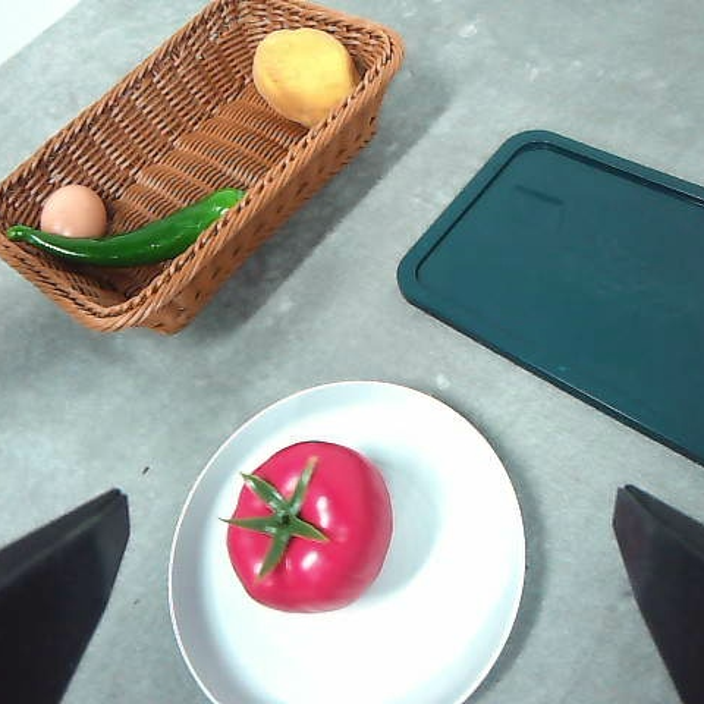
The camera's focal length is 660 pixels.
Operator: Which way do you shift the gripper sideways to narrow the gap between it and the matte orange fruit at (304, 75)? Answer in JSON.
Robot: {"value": "left"}
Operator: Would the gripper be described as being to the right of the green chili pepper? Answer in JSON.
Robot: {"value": true}
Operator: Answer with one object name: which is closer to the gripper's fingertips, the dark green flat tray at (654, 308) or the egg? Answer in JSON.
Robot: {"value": "dark green flat tray"}
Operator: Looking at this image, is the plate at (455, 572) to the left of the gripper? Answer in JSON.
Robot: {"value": false}
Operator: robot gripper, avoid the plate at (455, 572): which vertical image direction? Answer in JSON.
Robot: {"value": "up"}
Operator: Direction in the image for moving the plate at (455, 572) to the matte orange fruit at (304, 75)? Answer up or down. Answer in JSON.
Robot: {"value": "up"}
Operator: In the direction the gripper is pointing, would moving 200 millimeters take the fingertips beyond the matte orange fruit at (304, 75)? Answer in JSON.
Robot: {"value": false}
